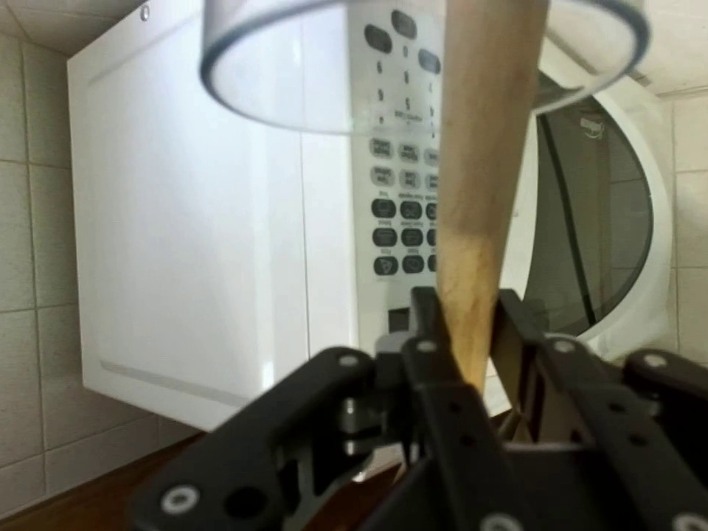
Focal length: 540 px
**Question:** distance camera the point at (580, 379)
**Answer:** ~11.0 cm.

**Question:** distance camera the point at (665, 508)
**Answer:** ~7.1 cm.

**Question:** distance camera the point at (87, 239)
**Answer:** ~38.3 cm.

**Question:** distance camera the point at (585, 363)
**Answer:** ~12.0 cm.

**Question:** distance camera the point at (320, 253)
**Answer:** ~22.5 cm.

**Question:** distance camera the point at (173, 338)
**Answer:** ~30.4 cm.

